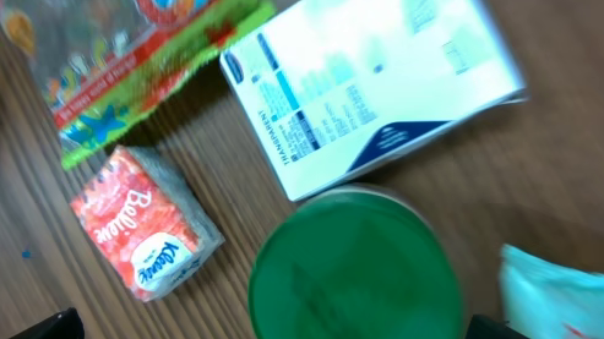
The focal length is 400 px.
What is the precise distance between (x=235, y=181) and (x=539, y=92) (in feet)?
0.50

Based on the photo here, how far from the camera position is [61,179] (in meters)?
0.24

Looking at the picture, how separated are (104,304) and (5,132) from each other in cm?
13.1

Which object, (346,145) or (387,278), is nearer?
(387,278)

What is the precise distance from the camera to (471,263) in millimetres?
194

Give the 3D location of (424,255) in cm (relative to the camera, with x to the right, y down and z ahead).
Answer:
(3.5, 2.5, 11.7)

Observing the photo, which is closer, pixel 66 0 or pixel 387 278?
pixel 387 278

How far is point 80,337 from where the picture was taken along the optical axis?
0.295 ft

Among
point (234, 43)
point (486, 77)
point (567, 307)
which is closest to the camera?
point (567, 307)

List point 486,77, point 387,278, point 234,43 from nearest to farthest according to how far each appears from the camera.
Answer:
point 387,278, point 486,77, point 234,43

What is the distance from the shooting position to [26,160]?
0.800ft

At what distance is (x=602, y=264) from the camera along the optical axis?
184 mm

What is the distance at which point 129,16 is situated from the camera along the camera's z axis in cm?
19.3

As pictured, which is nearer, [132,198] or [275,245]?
[275,245]

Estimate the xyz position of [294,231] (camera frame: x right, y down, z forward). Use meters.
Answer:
(-0.003, 0.020, 0.124)

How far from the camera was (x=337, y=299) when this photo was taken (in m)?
0.12

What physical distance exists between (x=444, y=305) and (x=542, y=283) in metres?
0.07

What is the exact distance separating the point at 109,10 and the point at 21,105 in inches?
4.20

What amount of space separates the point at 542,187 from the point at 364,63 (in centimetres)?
9.9

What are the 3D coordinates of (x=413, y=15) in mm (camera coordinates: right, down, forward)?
(47, -65, 175)

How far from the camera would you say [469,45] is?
0.17m

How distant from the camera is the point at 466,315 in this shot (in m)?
0.20

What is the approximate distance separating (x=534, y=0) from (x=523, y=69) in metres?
0.03
